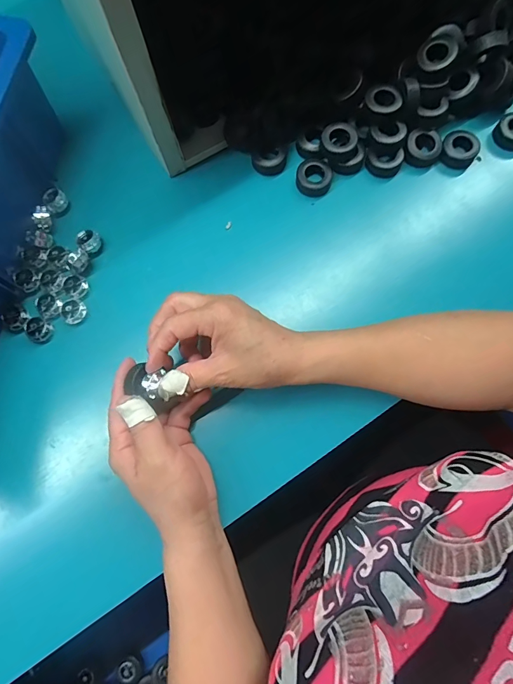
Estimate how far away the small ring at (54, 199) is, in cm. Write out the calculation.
Endpoints: (47, 190), (64, 212)
Real span: about 3.0 cm
Span in pixels = sqrt((64 - 47)^2 + (212 - 190)^2) = 28 px
Focal length: about 390 px
Distance from the camera = focal length * real span / span in pixels = 390 * 3.0 / 28 = 41.8 cm
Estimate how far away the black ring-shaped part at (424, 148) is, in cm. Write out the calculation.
Endpoints: (423, 130), (423, 168)
Real span: about 4.1 cm
Span in pixels = 168 - 130 = 38 px
Distance from the camera = focal length * real span / span in pixels = 390 * 4.1 / 38 = 42.1 cm
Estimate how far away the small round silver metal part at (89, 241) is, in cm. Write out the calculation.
Endpoints: (76, 242), (103, 242)
Real span: about 2.8 cm
Span in pixels = 103 - 76 = 27 px
Distance from the camera = focal length * real span / span in pixels = 390 * 2.8 / 27 = 40.4 cm
